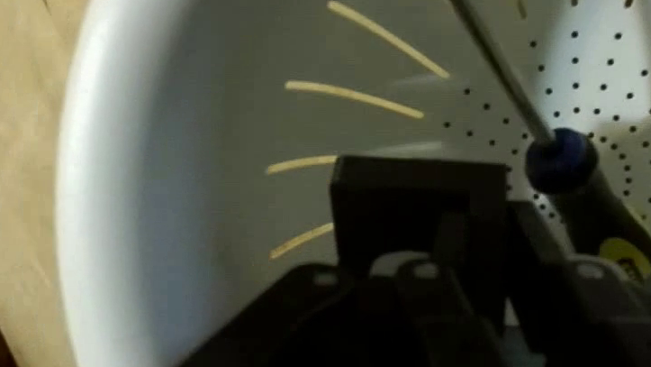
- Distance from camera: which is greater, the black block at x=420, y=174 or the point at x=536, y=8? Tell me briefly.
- The point at x=536, y=8, I'd say.
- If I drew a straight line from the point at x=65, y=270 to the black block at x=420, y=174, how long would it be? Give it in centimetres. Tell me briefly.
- Approximately 9.2 centimetres.
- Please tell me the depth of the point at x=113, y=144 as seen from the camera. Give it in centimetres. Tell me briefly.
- Maybe 15.9 centimetres.
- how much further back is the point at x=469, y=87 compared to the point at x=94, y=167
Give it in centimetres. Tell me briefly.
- The point at x=469, y=87 sits 9.7 centimetres further back.
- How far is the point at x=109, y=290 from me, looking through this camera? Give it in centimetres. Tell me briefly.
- The point at x=109, y=290 sits about 16.6 centimetres away.
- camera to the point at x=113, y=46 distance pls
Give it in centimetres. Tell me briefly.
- 15.2 centimetres from the camera.
